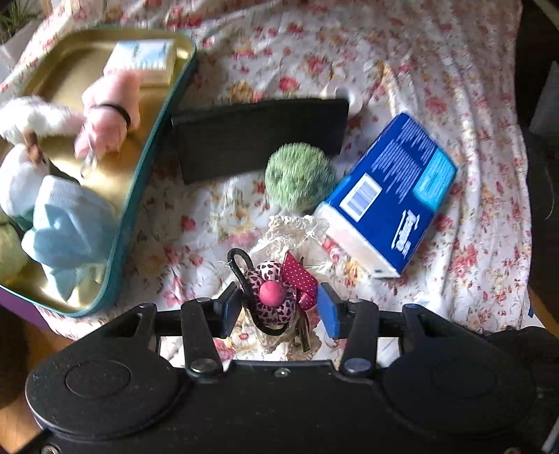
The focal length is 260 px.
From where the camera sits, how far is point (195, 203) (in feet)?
0.734

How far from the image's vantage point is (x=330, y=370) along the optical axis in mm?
60

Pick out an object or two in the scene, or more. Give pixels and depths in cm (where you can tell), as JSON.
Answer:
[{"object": "pale blue plush toy", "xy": [66, 227], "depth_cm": 12.9}, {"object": "fuzzy green pom-pom ball", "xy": [297, 178], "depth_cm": 20.7}, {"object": "pale tissue packet", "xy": [146, 59], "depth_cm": 20.0}, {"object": "black band", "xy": [114, 106]}, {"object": "flat black rectangular pouch", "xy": [258, 132], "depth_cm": 21.5}]

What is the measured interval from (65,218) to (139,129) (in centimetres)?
12.4

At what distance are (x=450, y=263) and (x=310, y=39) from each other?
35.2cm

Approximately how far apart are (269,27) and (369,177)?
9.92 inches

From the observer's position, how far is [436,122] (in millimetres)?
321

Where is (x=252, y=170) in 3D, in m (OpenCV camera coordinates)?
(-0.028, -0.054, 0.240)

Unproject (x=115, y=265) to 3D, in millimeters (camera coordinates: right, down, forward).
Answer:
(-119, 27, 158)

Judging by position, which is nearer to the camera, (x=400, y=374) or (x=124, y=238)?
(x=400, y=374)

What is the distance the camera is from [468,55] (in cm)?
38.9

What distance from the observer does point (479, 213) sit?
0.989 feet

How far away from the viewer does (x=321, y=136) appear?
242 mm

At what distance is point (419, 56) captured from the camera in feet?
1.171

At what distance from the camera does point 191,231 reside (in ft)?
0.707

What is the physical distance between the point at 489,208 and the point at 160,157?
0.446 meters

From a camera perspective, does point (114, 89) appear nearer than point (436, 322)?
No
